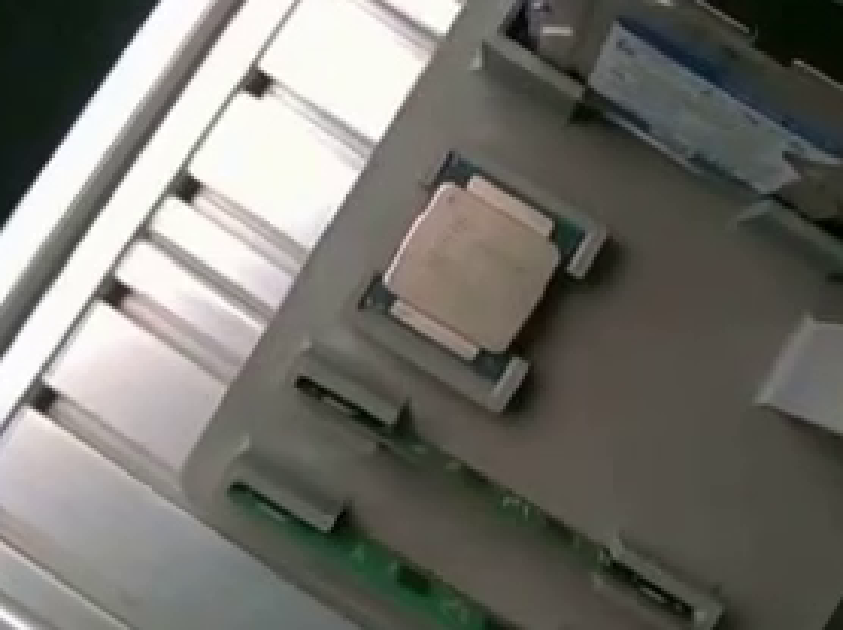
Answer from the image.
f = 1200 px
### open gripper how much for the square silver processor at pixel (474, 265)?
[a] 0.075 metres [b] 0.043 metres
[b]

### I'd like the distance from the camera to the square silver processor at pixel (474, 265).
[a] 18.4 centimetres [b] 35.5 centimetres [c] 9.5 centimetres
[b]

